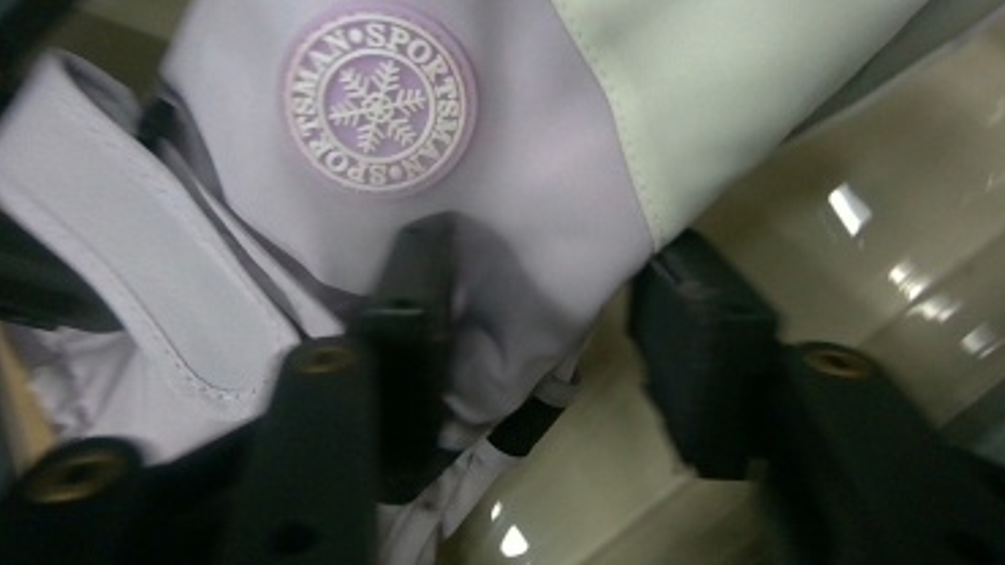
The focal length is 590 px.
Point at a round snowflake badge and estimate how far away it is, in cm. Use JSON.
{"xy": [378, 82], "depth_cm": 8.2}
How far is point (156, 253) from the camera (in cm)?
10.6
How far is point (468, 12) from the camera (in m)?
0.080
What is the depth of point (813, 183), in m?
0.157
